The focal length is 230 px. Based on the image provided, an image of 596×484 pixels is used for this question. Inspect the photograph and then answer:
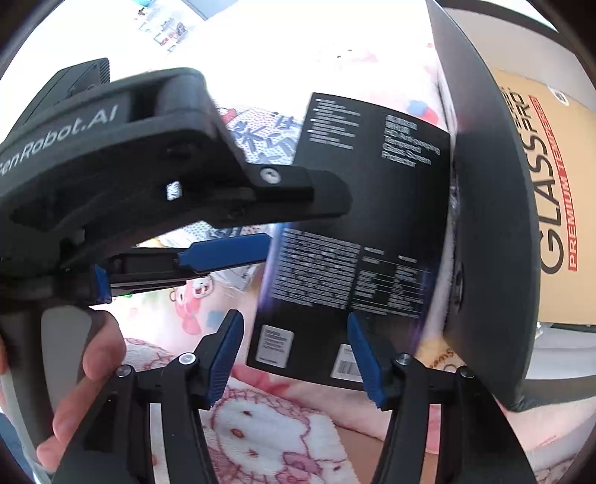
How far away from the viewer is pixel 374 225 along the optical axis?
12.0 centimetres

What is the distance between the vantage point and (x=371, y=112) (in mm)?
121

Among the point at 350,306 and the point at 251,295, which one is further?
the point at 251,295

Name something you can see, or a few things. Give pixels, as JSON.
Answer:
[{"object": "black container", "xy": [484, 223]}]

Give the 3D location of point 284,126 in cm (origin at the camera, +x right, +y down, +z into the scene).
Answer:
(-0.9, -11.4, 18.2)

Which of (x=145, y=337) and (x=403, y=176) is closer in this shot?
(x=403, y=176)

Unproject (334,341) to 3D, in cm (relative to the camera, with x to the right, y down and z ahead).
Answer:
(2.2, 4.9, 12.1)

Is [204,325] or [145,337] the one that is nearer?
[204,325]

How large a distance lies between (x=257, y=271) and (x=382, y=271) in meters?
0.09

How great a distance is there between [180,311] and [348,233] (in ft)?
0.58

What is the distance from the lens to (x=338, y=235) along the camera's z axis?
0.12m

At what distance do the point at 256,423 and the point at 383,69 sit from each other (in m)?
0.30

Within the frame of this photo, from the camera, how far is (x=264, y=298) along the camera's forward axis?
130mm

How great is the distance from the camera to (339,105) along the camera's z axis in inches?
4.91

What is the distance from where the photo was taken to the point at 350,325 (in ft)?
0.35

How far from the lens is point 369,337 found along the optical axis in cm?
8.9

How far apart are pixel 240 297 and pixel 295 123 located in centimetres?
15.5

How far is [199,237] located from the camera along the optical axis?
0.18 meters
